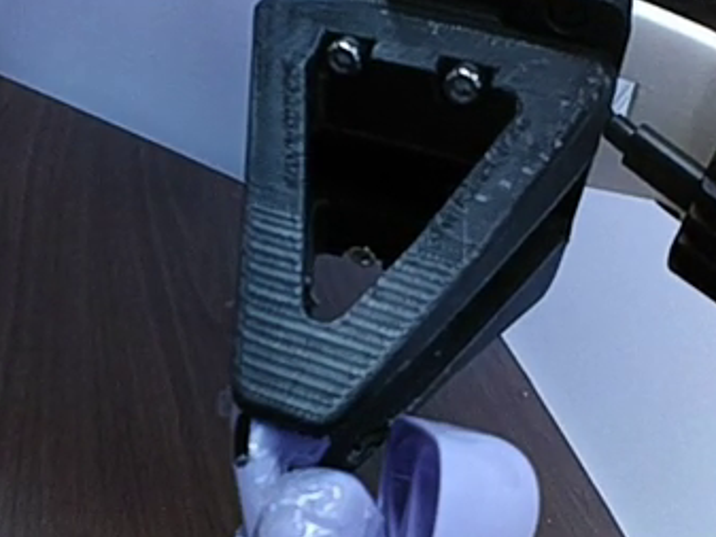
far object the spot at (71, 300) vs the spot at (619, 501)	the spot at (619, 501)
the spot at (396, 45) distance to camera	0.120 metres
depth reading for the spot at (324, 340)	0.098 metres
the spot at (521, 298) distance from lens	0.137 metres
depth reading for the spot at (445, 487)	0.079 metres
dist the spot at (396, 45) to the spot at (521, 298)	0.053 metres
